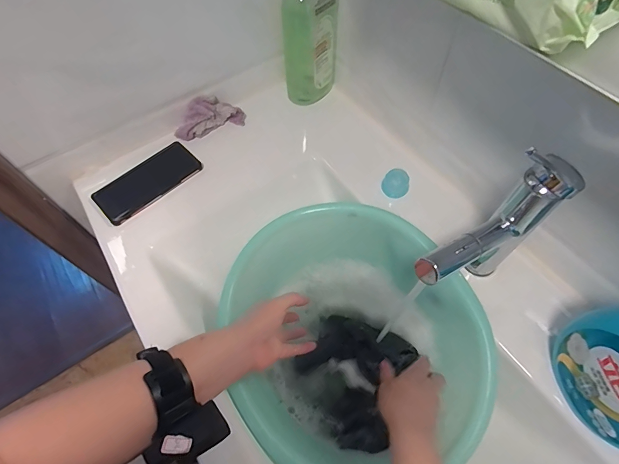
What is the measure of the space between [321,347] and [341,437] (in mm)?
126

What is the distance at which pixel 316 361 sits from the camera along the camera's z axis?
561 mm

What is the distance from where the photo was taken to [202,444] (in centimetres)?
33.1

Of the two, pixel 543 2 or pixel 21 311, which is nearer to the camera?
pixel 543 2

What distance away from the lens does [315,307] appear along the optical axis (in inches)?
23.51

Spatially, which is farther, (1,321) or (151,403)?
(1,321)

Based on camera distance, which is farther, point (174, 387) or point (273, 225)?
point (273, 225)

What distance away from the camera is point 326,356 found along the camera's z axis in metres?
0.563

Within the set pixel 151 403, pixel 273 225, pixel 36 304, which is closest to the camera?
pixel 151 403

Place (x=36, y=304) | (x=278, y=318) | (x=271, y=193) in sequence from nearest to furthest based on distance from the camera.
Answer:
1. (x=278, y=318)
2. (x=271, y=193)
3. (x=36, y=304)

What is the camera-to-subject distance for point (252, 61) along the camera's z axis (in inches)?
26.32

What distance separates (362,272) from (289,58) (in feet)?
1.327

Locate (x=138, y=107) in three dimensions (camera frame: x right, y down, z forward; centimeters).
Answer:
(-29.2, -21.3, 62.1)

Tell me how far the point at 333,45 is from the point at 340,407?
0.596 metres

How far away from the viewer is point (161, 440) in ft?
1.049

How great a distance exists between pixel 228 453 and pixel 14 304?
61.69 inches

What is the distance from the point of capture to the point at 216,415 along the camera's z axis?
0.347 meters

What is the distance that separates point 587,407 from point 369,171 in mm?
429

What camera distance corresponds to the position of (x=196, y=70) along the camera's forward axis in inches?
25.19

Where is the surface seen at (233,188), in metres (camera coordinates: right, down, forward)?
(-0.129, -0.074, 0.622)

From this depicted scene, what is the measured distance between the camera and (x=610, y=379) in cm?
36.2

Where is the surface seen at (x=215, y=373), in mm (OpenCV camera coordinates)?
(-97, 146, 375)

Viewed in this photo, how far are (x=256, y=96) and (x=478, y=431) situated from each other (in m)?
0.645
